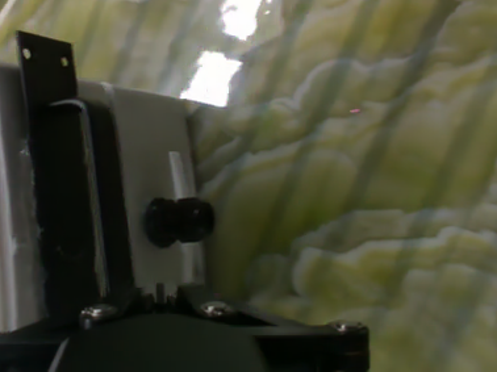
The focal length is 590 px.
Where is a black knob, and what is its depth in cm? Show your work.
Pixel: (179, 220)
Opposite edges: (145, 223), (213, 223)
Apparent size = 213 - 145 = 68 px
Actual size: about 3.8 cm
Distance from the camera = focal length * actual size / apparent size = 590 * 3.8 / 68 = 33.0 cm
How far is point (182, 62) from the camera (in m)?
0.428
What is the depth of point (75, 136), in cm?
27.8
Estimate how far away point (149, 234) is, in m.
0.336
